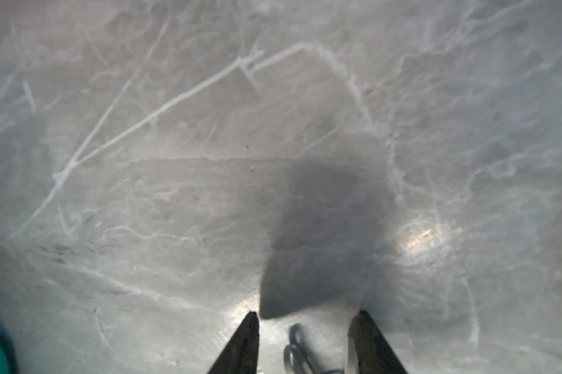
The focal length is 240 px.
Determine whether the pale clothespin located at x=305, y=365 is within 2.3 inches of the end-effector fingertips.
yes

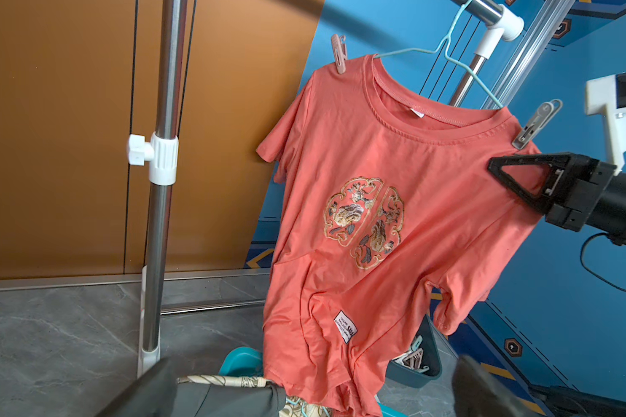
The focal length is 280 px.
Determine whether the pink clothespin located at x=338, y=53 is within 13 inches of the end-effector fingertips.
no

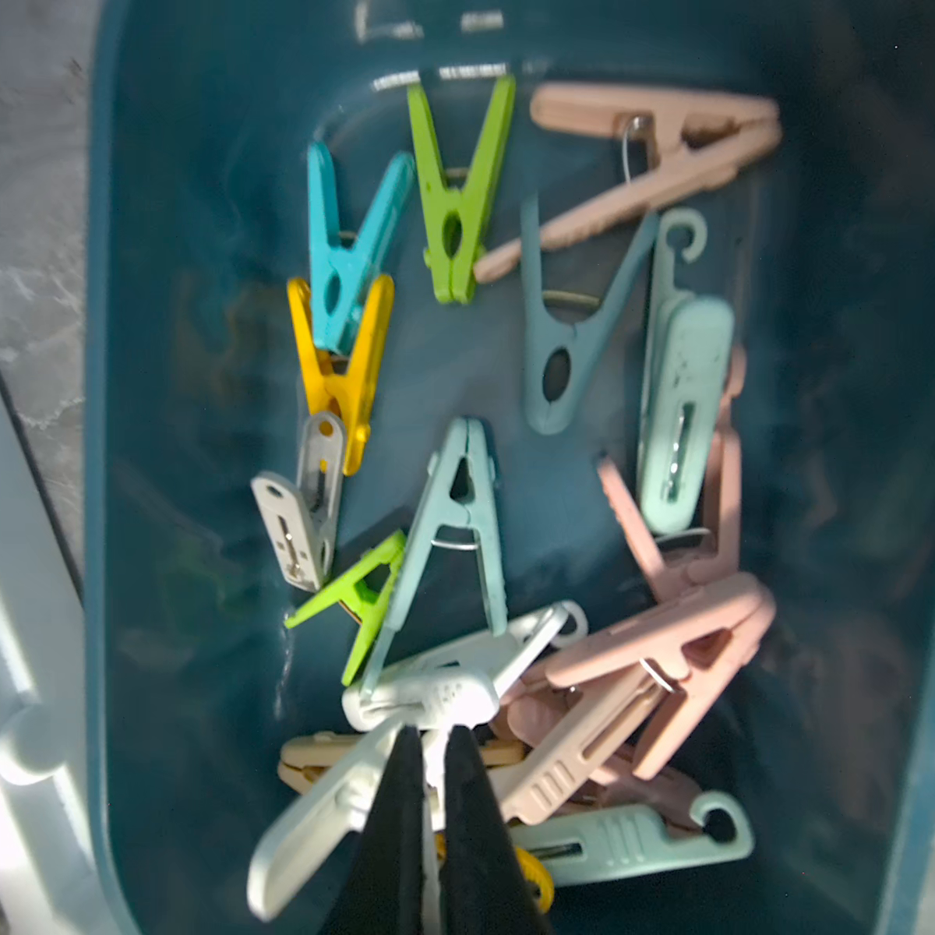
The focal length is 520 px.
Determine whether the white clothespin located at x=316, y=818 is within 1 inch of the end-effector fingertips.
no

